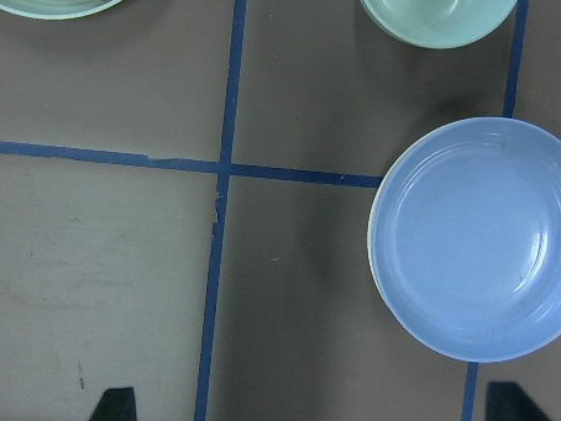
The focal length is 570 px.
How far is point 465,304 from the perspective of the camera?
20.25 inches

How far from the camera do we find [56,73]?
1.523 ft

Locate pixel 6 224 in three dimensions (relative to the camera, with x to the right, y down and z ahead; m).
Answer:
(-0.229, 0.011, 0.473)

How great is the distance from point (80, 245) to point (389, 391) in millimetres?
303

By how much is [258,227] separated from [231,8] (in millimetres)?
188

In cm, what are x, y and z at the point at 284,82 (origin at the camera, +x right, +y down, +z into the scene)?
(0.4, -11.0, 48.6)

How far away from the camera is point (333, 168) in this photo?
1.637 feet

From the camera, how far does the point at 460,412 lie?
53.8 cm

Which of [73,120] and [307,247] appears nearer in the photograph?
[73,120]

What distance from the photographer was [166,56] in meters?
0.47

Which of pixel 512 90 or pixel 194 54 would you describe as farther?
pixel 512 90

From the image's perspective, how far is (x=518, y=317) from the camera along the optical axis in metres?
0.51

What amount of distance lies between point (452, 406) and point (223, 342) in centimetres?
22.0

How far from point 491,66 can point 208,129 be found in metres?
0.25

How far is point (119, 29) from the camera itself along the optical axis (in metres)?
0.47

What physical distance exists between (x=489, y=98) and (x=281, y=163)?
0.19 meters

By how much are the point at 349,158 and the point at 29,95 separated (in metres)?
0.27

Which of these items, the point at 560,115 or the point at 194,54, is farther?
the point at 560,115

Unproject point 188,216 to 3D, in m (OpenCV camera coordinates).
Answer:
(-0.079, 0.005, 0.489)

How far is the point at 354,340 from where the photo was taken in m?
0.52

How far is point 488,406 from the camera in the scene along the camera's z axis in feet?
0.49
